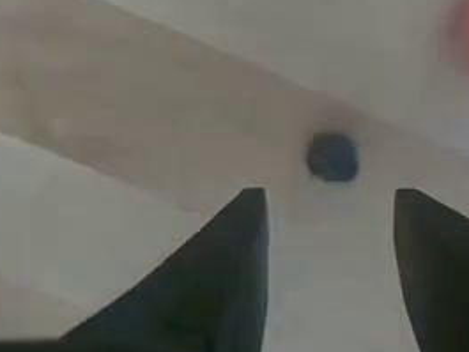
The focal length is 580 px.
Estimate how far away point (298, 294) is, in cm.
18.3
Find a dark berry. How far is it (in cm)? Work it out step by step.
Pixel: (331, 158)
Edge pixels: (307, 157), (358, 157)
Size in pixels = 358 - 307 = 51 px
True size ≈ 1.5 cm
Distance from the camera = focal length × true size / size in pixels = 580 × 1.5 / 51 = 17.1 cm
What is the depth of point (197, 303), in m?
0.065
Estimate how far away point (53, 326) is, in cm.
18.7
